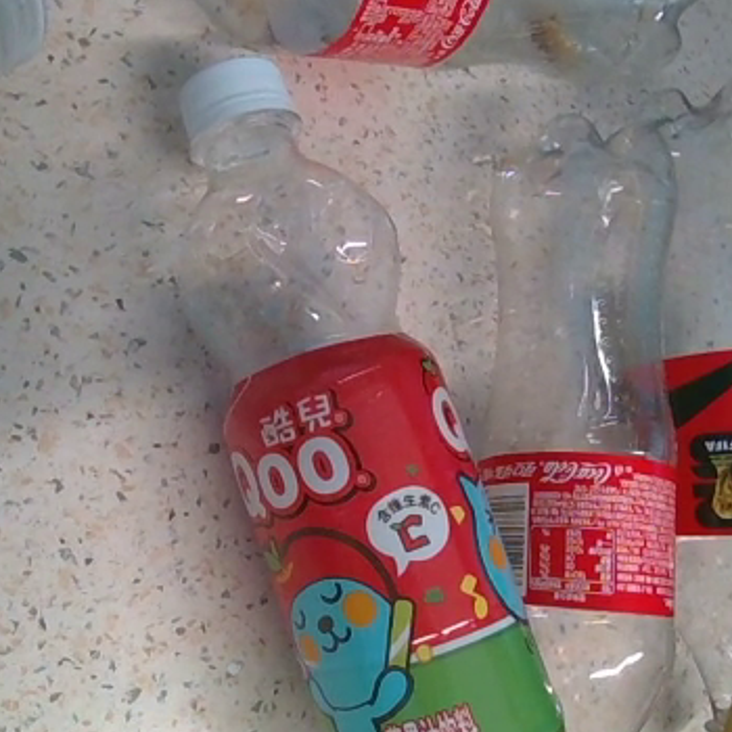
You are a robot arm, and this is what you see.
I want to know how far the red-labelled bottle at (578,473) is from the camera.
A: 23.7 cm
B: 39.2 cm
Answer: A: 23.7 cm
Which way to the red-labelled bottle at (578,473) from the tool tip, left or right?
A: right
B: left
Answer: A: right
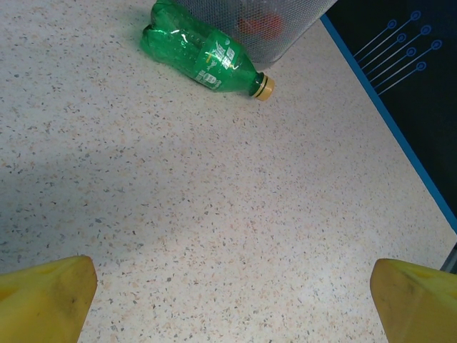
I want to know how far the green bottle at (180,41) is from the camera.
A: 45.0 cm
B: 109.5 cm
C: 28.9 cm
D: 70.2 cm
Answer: C: 28.9 cm
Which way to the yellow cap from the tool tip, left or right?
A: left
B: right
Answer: B: right
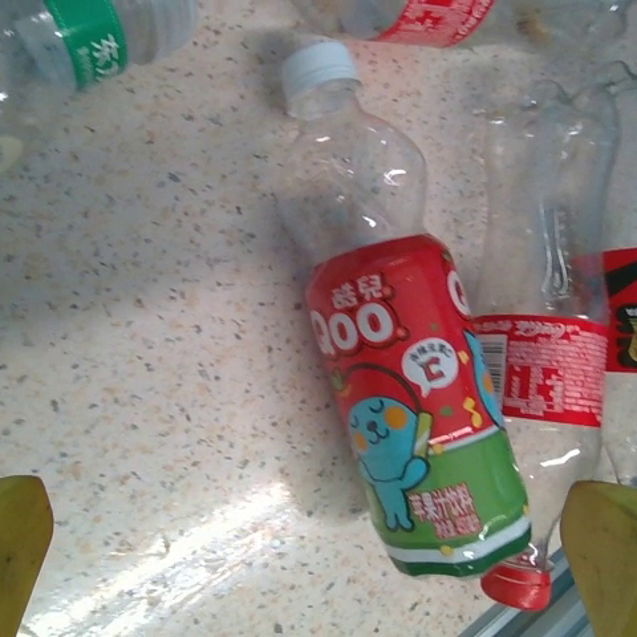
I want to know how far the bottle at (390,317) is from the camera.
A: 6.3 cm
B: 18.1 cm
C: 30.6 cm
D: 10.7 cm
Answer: B: 18.1 cm
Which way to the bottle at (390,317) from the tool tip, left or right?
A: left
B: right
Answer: B: right
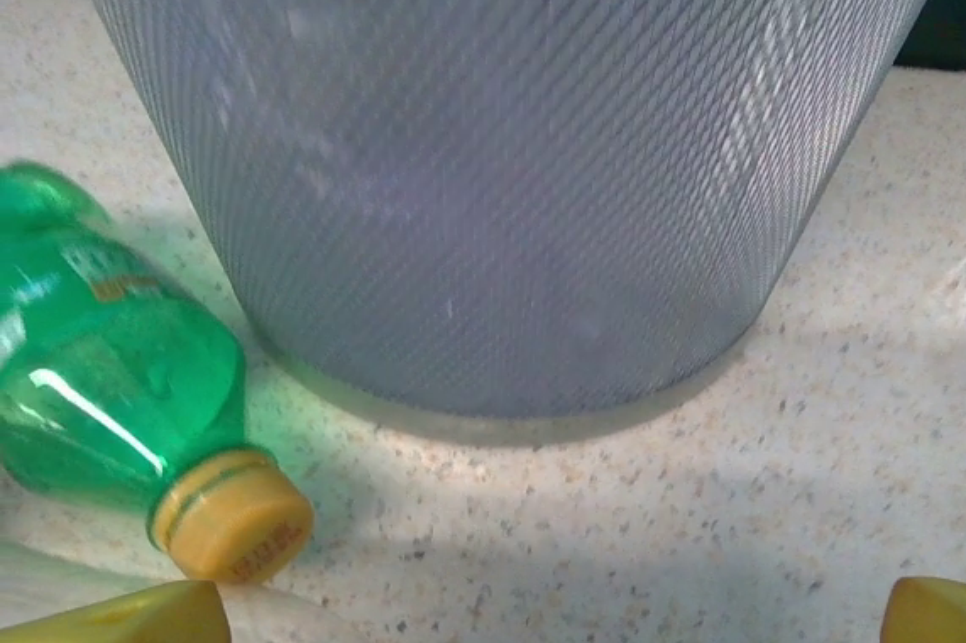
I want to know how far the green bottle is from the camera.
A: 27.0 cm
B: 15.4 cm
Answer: B: 15.4 cm
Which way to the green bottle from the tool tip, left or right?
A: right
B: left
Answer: B: left
